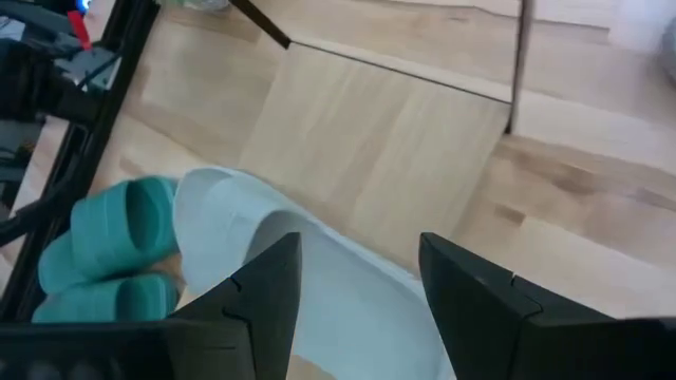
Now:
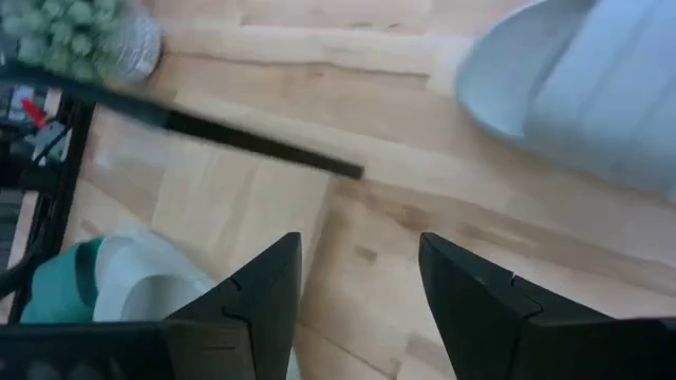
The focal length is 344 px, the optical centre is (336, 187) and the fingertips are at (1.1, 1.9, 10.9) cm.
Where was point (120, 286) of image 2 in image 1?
[244, 219]
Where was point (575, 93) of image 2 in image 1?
out of view
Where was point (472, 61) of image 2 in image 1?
out of view
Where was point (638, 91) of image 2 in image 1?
out of view
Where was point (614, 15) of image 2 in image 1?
out of view
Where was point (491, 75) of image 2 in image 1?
out of view
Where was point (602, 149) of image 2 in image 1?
out of view
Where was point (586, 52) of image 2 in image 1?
out of view
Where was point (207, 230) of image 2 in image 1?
[322, 173]
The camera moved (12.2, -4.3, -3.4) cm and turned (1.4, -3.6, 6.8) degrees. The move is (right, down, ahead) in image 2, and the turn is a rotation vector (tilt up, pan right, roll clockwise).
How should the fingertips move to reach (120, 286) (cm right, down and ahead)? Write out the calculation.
Match in image 1: (244, 219)
Lens distortion: small
Corrected for the turn = (244, 219) rotated by (-1.4, 3.6, -6.8) degrees = (271, 236)
Shift in x = 271 - 120 = 151 px
Pixels from centre = 271 - 336 = -65 px
Depth = (focal length × move right - pixels from centre × move ahead) / shift = (344 × 12.2 - (-65) × (-3.4)) / 151 = (4196.8 - 221) / 151 = 3975.8 / 151 = 26.3 cm
Right of the camera ≈ -16.6 cm
Down from the camera ≈ 7.7 cm
Offset = (right, down, depth) - fingertips = (-16.6, 7.7, 26.3) - (1.1, 1.9, 10.9) = (-17.7, 5.8, 15.4) cm
Would the fingertips close on that exact spot? no
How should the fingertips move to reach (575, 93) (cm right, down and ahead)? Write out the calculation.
Match in image 1: out of view, so can't triangulate
Depth ≈ 16.7 cm
Right of the camera ≈ 11.8 cm
Down from the camera ≈ -4.6 cm
Offset = (right, down, depth) - fingertips = (11.8, -4.6, 16.7) - (1.1, 1.9, 10.9) = (10.7, -6.5, 5.8) cm
Would the fingertips close on that exact spot? no
